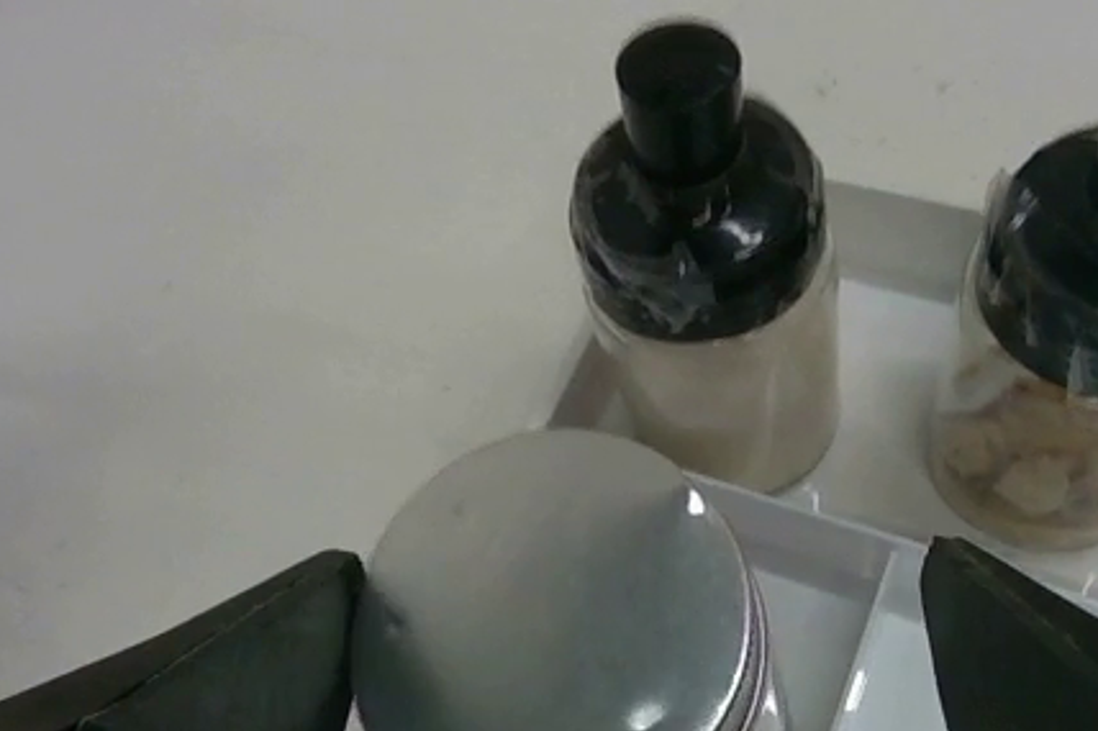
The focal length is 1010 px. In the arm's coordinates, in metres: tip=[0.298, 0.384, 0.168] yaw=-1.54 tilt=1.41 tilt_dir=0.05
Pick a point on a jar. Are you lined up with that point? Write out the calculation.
Jar: at (565, 691)
Going straight down, the gripper lands at: (642, 568)
Offset right in the picture ≈ -0.008 m
Offset up in the picture ≈ -0.021 m
Picture right, in the arm's axes = (cos(yaw), sin(yaw)) = (cos(-1.54), sin(-1.54)) = (0.031, -1.000)
Picture up, in the arm's axes = (-sin(yaw), cos(yaw)) = (1.000, 0.031)
Move = offset right * picture right + offset up * picture up = -0.008 * (0.031, -1.000) + (-0.021) * (1.000, 0.031) = (-0.021, 0.007) m
Target = tip + move = (0.298, 0.384) + (-0.021, 0.007) = (0.277, 0.391) m
Length of the move = sqrt((-0.021)^2 + 0.007^2) = 0.022 m
Lined up (within 0.02 m)? 0.022 >= 0.02, so no
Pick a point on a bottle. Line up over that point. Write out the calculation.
Bottle: at (699, 209)
Going straight down, the gripper lands at: (642, 568)
Offset right in the picture ≈ 0.008 m
Offset up in the picture ≈ 0.090 m
Picture right, in the arm's axes = (cos(yaw), sin(yaw)) = (cos(-1.54), sin(-1.54)) = (0.031, -1.000)
Picture up, in the arm's axes = (-sin(yaw), cos(yaw)) = (1.000, 0.031)
Move = offset right * picture right + offset up * picture up = 0.008 * (0.031, -1.000) + 0.090 * (1.000, 0.031) = (0.090, -0.005) m
Target = tip + move = (0.298, 0.384) + (0.090, -0.005) = (0.388, 0.379) m
Length of the move = sqrt(0.090^2 + (-0.005)^2) = 0.090 m
Lined up before the move (within 0.02 m)? 0.090 >= 0.02, so no
